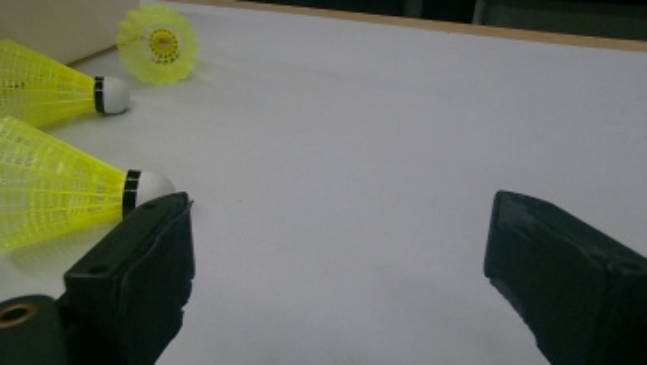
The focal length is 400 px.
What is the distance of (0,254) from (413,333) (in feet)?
0.64

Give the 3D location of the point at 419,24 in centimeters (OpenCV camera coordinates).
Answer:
(11.6, -19.2, 49.1)

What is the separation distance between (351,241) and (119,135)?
186mm

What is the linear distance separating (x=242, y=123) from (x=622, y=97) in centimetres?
27.8

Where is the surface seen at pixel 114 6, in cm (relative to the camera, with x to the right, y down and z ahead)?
(-21.4, -18.0, 39.6)

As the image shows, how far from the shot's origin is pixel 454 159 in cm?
24.2

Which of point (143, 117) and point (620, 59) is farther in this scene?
point (620, 59)

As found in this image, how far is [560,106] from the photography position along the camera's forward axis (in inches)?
11.44

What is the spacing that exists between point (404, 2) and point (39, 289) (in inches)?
67.97

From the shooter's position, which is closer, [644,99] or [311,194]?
[311,194]

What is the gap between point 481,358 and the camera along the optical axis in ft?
0.47

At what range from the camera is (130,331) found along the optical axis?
6.1cm

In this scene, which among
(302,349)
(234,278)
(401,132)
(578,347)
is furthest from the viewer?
(401,132)

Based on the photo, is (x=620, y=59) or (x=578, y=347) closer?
(x=578, y=347)

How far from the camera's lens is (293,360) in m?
0.14

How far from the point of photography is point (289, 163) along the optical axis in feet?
0.79

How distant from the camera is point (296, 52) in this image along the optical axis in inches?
15.26

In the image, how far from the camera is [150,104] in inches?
12.06

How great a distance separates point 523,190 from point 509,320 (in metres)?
0.09

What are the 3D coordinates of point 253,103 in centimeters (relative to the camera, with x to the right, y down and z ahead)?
(-5.4, -6.1, 30.4)

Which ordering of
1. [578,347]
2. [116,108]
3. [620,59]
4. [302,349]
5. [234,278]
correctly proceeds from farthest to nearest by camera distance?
[620,59], [116,108], [234,278], [302,349], [578,347]

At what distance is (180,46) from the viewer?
33.2 centimetres

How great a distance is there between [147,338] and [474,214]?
0.568 feet
